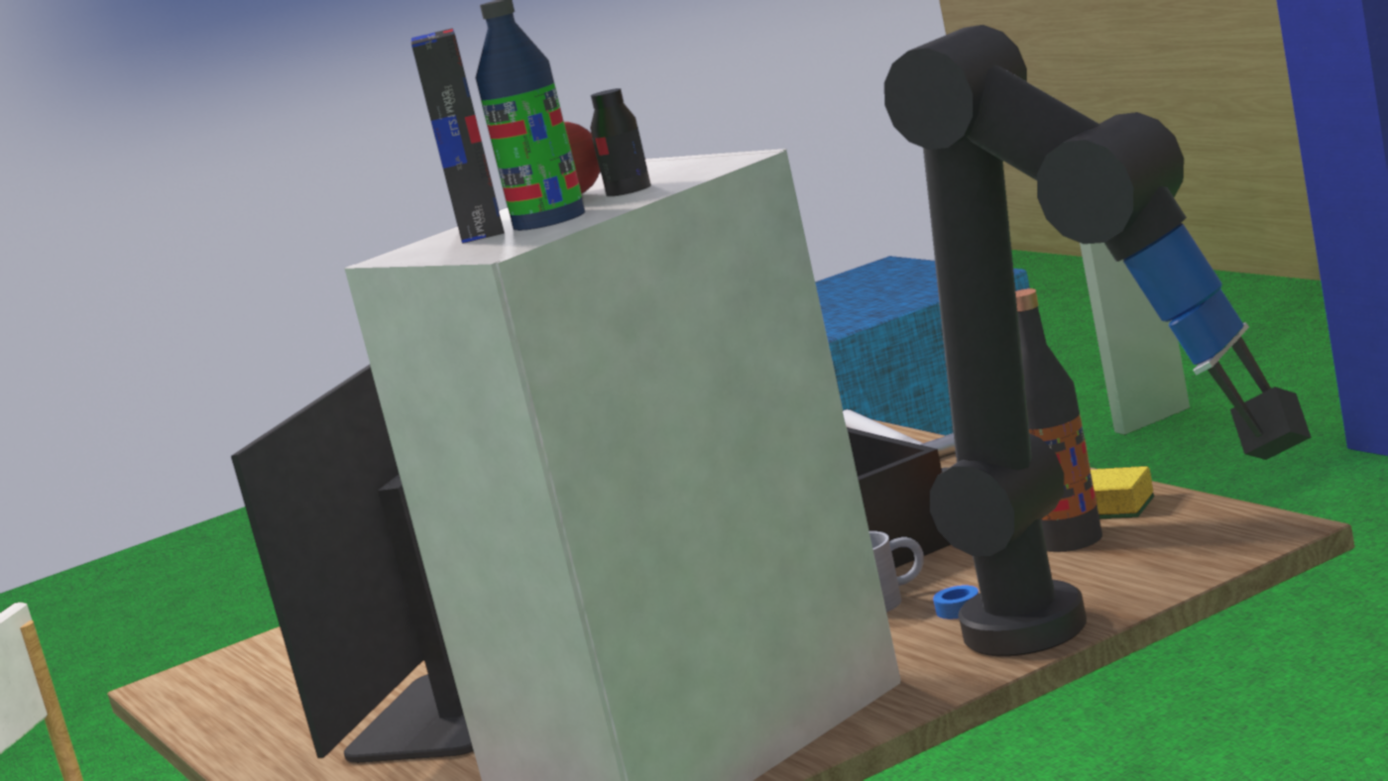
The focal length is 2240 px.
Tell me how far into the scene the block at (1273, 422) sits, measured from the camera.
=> About 209 centimeters.
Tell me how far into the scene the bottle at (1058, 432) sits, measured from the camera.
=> About 254 centimeters.
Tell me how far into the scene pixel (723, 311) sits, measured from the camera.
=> About 212 centimeters.
